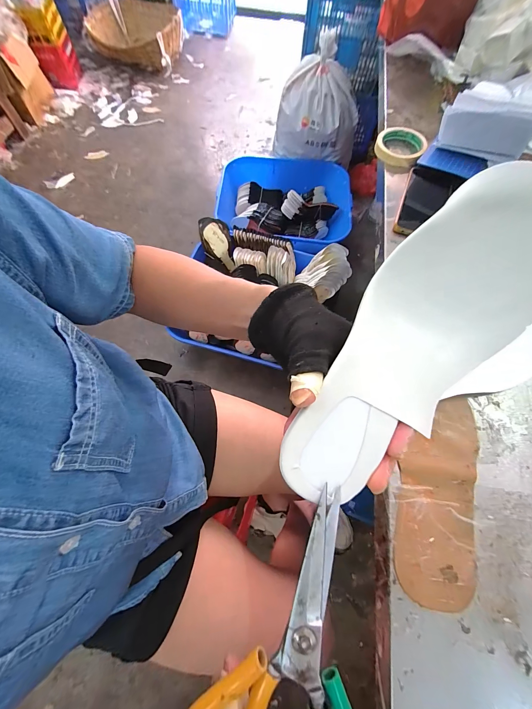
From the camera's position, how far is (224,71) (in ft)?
6.506

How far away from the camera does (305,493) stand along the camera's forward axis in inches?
6.05

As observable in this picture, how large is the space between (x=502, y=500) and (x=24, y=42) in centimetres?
271.8

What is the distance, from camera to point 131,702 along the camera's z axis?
73.2cm

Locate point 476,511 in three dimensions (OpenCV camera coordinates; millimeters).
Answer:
(225, 168, 289)

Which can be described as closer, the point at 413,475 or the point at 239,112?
the point at 413,475

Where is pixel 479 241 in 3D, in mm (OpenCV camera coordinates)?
(139, -73, 175)

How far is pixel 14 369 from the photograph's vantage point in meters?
0.141

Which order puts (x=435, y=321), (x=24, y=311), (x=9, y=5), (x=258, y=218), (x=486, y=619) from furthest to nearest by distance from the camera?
(x=9, y=5) > (x=258, y=218) > (x=486, y=619) > (x=435, y=321) > (x=24, y=311)

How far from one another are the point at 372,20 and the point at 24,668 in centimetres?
188.1

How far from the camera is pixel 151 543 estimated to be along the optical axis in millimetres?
305

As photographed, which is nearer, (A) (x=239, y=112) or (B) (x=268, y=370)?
(B) (x=268, y=370)

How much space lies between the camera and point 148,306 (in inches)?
11.79

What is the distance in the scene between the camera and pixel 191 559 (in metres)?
0.381

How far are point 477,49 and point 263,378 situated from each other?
1.004 m

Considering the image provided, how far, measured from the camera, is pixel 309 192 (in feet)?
4.479

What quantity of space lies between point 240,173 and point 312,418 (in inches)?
59.80

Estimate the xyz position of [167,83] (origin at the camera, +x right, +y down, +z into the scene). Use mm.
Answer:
(-695, -1916, 1904)

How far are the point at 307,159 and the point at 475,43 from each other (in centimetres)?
85.9

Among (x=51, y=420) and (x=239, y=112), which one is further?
(x=239, y=112)

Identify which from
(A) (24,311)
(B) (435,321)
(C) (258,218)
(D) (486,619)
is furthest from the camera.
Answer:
(C) (258,218)

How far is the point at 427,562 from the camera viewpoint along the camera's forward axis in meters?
0.270

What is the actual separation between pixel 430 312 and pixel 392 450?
3.85 inches
